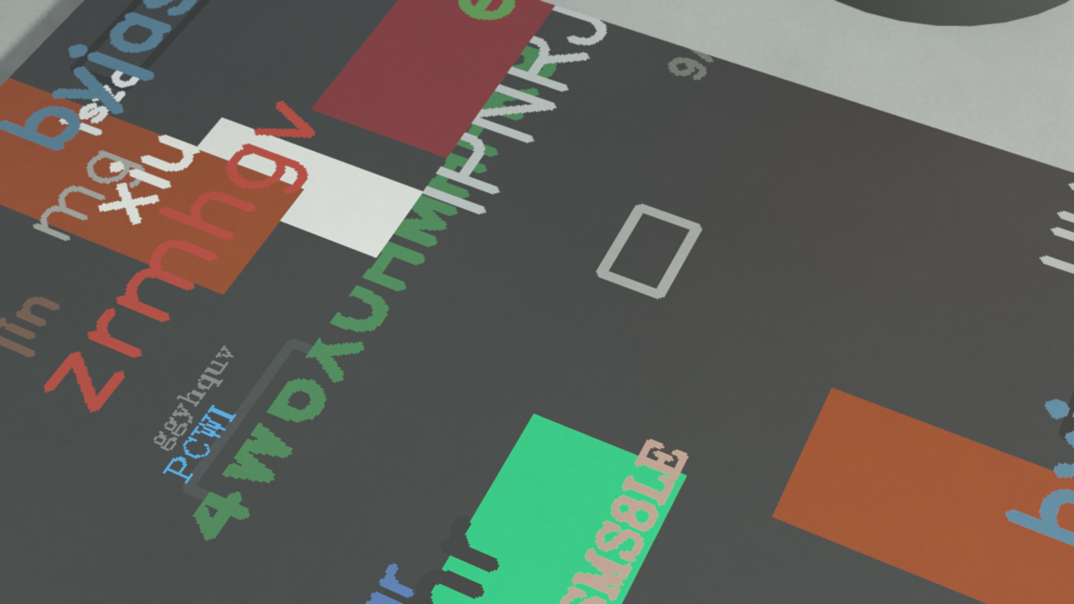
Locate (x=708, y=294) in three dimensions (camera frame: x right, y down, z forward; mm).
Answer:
(27, -1, 250)

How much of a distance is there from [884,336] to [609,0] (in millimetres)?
97

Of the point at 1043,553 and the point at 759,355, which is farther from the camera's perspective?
the point at 759,355

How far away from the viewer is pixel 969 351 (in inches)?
9.58

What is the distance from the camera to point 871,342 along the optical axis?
0.244 metres

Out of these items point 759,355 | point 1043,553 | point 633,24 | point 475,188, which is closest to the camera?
point 1043,553

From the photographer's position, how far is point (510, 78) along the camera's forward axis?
0.280 metres

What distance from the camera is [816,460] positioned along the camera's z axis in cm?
23.2

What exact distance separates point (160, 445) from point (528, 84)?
0.297 feet

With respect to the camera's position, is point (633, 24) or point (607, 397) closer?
point (607, 397)

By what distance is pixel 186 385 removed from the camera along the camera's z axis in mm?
241

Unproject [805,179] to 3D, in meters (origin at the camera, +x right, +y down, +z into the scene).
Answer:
(0.044, -0.020, 0.265)

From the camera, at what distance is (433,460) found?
233 millimetres

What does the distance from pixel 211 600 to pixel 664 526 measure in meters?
0.063

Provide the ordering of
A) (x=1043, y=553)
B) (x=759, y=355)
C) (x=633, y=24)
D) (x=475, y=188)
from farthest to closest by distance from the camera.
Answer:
(x=633, y=24) > (x=475, y=188) > (x=759, y=355) > (x=1043, y=553)

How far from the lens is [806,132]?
0.890ft

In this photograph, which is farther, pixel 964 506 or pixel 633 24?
pixel 633 24

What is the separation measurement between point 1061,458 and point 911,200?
5.1cm

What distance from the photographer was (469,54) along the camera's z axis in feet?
0.932

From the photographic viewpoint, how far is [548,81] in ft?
0.917

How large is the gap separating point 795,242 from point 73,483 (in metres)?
0.116

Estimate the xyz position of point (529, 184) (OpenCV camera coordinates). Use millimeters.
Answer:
(-1, -19, 265)

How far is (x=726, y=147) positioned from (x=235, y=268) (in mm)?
83
